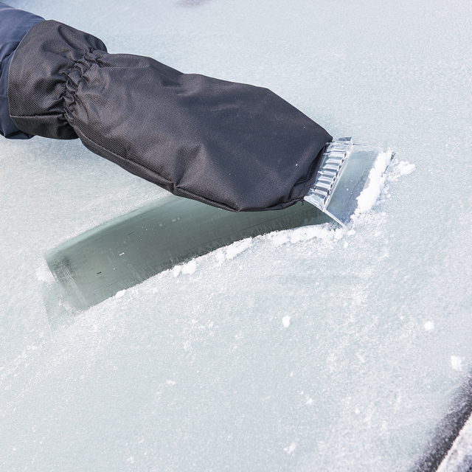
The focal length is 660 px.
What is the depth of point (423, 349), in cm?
60.7
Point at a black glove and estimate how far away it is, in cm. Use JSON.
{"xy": [165, 120], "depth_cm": 67.0}
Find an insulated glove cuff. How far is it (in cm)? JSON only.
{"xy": [49, 77], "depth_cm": 69.1}
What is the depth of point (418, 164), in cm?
71.7
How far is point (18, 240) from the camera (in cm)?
74.2
